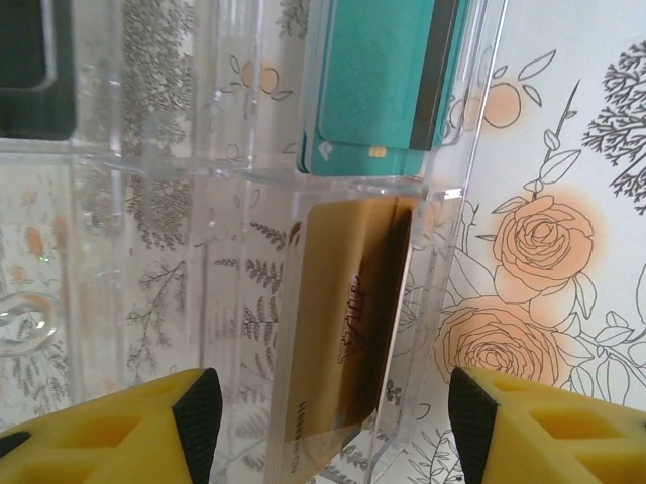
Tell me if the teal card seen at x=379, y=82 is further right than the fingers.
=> Yes
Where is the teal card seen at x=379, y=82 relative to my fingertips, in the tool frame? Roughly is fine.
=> Right 1 cm, up 7 cm, forward 3 cm
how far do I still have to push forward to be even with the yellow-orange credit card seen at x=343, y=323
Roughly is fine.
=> About 2 cm
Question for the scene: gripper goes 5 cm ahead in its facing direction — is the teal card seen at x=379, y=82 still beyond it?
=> No
